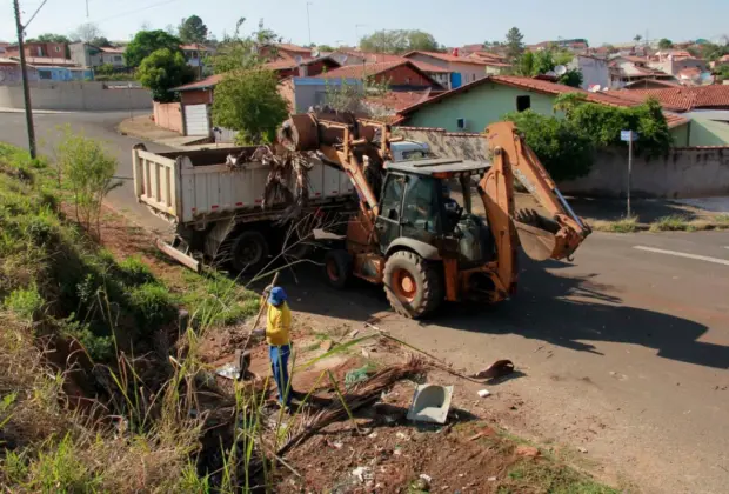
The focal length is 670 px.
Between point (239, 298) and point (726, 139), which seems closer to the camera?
point (239, 298)

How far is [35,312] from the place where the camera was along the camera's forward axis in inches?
277

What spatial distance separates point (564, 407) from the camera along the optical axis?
7.33 metres

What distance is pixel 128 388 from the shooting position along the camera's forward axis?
24.1 feet

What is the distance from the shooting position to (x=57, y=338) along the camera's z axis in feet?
23.3

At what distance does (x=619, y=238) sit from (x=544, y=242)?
8.02 meters

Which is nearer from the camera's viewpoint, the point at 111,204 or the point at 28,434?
the point at 28,434

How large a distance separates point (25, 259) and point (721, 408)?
8.16 m

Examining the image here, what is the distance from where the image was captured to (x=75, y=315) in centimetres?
826

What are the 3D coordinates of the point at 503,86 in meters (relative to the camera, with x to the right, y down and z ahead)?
(5.23, -6.03, 25.34)

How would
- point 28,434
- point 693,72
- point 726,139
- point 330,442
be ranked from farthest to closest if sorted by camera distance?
point 693,72 > point 726,139 > point 330,442 > point 28,434

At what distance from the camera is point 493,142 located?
9.35 meters

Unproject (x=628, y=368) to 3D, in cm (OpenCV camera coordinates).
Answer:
(325, 150, 831)

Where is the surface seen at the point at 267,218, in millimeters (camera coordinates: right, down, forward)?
(-1739, -516, 12094)

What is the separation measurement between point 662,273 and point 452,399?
7.00 metres

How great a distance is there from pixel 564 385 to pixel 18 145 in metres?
27.8

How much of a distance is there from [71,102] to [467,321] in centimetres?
4826

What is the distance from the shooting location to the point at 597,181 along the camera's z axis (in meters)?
21.6

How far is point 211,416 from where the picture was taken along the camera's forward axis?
643 cm

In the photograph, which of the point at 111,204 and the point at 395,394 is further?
the point at 111,204

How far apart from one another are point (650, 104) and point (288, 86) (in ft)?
54.2

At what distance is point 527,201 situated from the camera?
19.2 m

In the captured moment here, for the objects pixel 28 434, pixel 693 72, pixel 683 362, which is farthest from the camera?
pixel 693 72
